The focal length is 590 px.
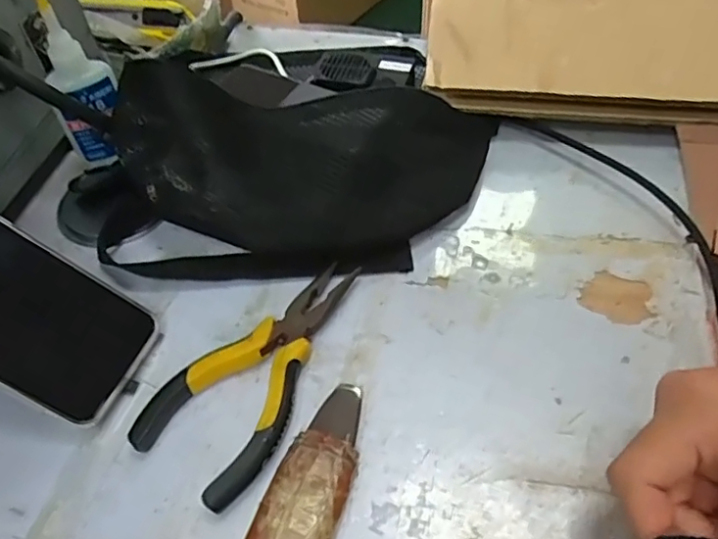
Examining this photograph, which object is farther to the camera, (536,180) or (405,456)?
(536,180)

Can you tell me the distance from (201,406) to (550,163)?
30.2cm

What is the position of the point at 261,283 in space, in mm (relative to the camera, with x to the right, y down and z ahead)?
(-63, 9, 376)

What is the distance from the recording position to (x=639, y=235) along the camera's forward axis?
1.278 ft

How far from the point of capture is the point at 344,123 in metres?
0.38

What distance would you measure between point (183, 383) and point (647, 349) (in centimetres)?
26.2

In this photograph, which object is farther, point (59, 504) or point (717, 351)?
point (717, 351)

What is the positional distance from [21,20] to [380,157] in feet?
0.85

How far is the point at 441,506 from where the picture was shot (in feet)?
0.94

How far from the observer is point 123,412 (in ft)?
1.06

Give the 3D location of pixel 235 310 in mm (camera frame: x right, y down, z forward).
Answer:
(-77, 25, 366)

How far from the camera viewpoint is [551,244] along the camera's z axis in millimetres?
391

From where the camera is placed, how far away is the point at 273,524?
0.27m

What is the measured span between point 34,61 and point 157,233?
14.9 cm

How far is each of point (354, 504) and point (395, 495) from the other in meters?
0.02

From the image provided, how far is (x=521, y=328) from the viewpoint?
348mm

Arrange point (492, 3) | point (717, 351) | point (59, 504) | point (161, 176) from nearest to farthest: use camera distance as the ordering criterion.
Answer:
1. point (59, 504)
2. point (717, 351)
3. point (161, 176)
4. point (492, 3)

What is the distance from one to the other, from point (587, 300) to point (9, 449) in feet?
1.11

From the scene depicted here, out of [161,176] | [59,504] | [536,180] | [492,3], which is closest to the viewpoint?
[59,504]

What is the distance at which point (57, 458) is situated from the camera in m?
0.31

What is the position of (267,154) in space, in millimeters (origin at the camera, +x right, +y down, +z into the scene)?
(-57, -72, 367)

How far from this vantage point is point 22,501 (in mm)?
295
